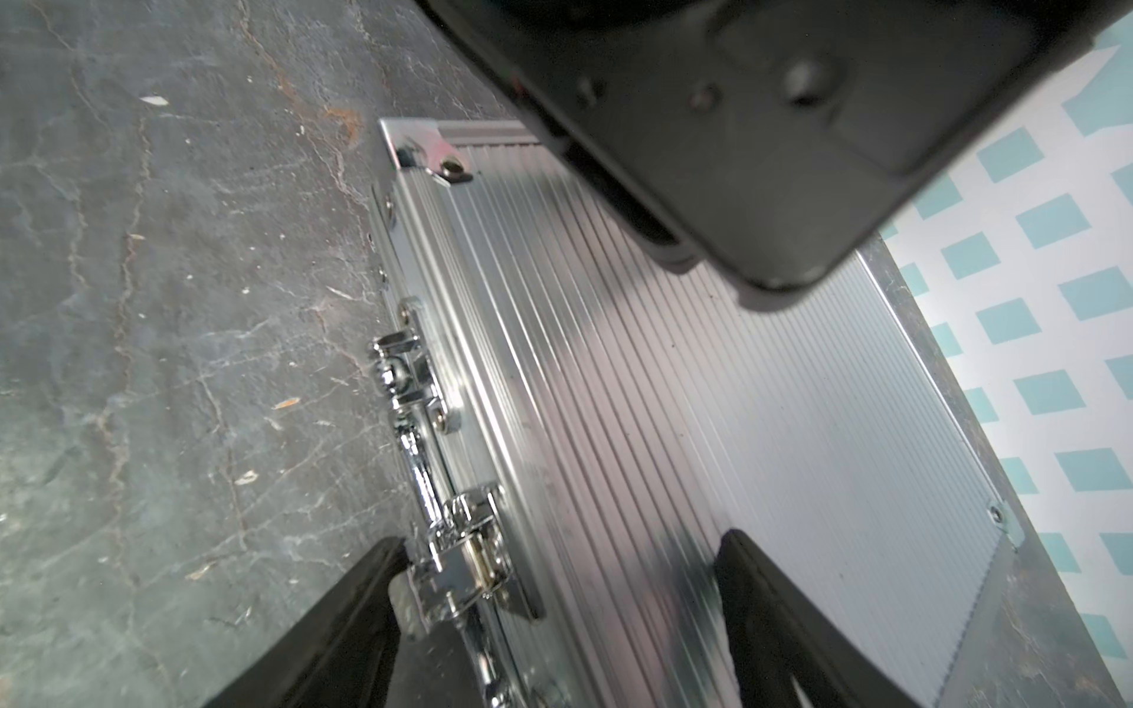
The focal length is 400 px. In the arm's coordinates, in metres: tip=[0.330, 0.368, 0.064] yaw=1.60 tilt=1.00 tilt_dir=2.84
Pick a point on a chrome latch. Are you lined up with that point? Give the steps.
Chrome latch: pixel (466, 567)
Spot straight below the gripper: (559, 569)
Gap right in the image ≈ -0.022 m
Gap up in the image ≈ 0.001 m
Image right, in the arm's axes = (cos(yaw), sin(yaw)) = (cos(1.60), sin(1.60)) = (-0.029, 1.000)
Image up, in the arm's axes = (-sin(yaw), cos(yaw)) = (-1.000, -0.029)
Move = gap right × image right + gap up × image up = -0.022 × (-0.029, 1.000) + 0.001 × (-1.000, -0.029) = (0.000, -0.022) m
Target = tip + move = (0.330, 0.368) + (0.000, -0.022) = (0.330, 0.346) m
Length of the move = √(0.000² + (-0.022)²) = 0.022 m
Lined up (within 0.02 m)? 0.022 ≥ 0.02, so no
